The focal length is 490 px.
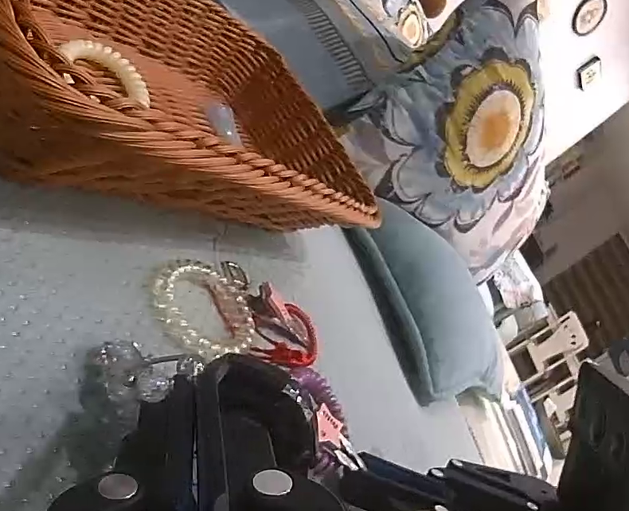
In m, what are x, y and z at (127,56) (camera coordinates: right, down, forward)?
(-0.112, -0.128, 0.274)

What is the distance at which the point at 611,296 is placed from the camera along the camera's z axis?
4462mm

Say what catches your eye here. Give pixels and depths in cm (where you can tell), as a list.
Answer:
- clear bead bracelet [130,373]
- brown wicker basket [166,154]: 14.2 cm
- clear spiral tie [198,306]
- pearl bracelet [112,63]

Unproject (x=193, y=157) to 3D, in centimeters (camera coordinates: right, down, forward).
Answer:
(-3.8, -3.2, 15.3)

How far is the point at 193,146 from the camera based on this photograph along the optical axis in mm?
152

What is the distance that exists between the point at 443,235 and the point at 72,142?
59.9 centimetres

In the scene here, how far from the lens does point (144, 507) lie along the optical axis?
6.9cm

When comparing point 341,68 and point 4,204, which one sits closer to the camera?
point 4,204

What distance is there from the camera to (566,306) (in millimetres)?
4620

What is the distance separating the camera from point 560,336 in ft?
11.891

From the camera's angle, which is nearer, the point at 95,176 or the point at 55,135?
the point at 55,135

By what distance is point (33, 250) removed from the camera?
147 millimetres

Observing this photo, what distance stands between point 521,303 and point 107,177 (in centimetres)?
236.6

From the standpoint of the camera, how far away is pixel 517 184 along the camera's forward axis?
0.679 meters

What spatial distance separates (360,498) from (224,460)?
0.139m

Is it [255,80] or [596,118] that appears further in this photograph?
[596,118]

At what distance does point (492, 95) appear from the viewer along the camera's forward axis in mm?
537

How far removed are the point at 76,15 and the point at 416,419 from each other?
0.410 meters
